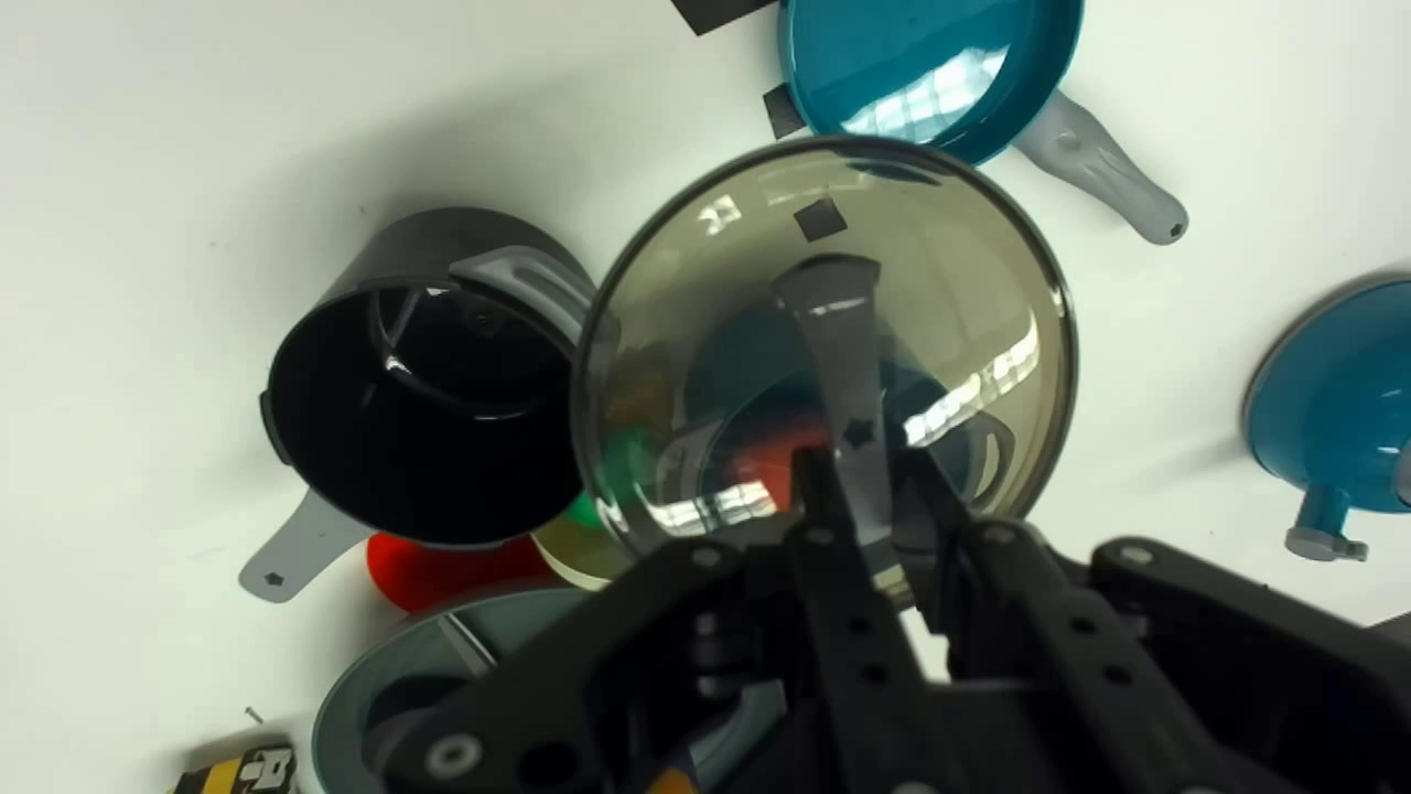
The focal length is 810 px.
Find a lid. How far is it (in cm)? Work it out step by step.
Position in the image: (830, 304)
Edge pixels: (580, 351), (1073, 332)
Span in the image = √((1073 − 580)² + (351 − 332)²) = 493 px
Physical span ≈ 11.1 cm
Depth = focal length × physical span / span in the image = 810 × 11.1 / 493 = 18.2 cm
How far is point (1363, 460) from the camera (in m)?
0.406
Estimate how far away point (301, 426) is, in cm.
29.0
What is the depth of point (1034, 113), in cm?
31.9
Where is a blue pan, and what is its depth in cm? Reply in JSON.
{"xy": [933, 73], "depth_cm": 32.5}
